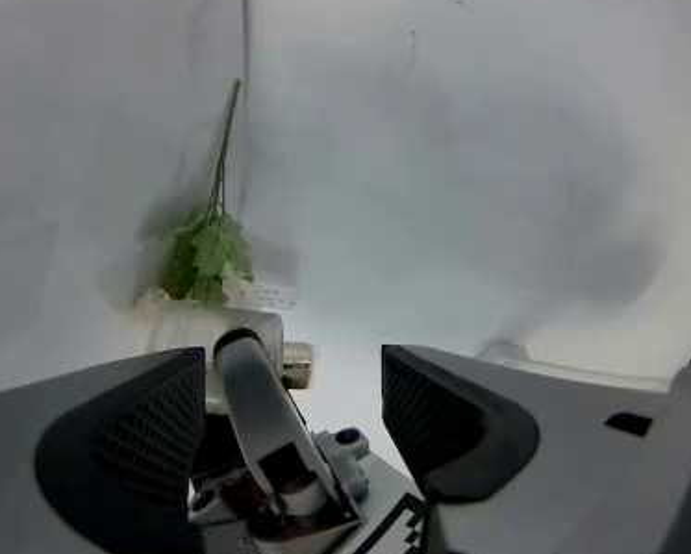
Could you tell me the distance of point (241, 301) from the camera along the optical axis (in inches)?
11.86

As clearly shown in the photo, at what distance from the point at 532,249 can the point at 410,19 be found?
0.385m

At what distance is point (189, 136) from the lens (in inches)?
8.19

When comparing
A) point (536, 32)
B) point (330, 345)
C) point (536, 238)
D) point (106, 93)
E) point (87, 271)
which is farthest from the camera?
point (330, 345)

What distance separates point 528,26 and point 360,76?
8.83 inches

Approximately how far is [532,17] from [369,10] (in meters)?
0.204

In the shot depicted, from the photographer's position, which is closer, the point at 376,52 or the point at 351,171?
the point at 376,52

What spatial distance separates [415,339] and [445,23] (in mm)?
542

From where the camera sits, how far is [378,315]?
0.548 metres

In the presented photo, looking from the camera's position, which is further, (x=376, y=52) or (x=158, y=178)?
(x=376, y=52)

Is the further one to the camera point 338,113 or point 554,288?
point 554,288

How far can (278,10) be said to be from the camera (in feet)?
0.786

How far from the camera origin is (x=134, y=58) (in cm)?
11.2

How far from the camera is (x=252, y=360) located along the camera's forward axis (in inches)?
5.04

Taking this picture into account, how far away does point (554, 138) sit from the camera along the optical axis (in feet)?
1.007

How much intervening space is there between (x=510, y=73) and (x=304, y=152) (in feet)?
0.965

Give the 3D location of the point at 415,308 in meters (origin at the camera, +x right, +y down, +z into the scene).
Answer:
(0.130, 0.060, 0.526)

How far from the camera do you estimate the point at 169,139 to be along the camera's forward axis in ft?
0.604

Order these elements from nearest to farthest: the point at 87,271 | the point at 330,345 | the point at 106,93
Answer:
the point at 106,93 → the point at 87,271 → the point at 330,345

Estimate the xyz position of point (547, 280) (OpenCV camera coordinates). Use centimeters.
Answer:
(35.7, 2.1, 45.6)

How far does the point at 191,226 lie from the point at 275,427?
22.2 cm

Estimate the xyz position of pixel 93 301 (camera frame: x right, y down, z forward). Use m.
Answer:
(-0.190, 0.029, 0.169)

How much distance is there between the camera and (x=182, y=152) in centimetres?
20.9
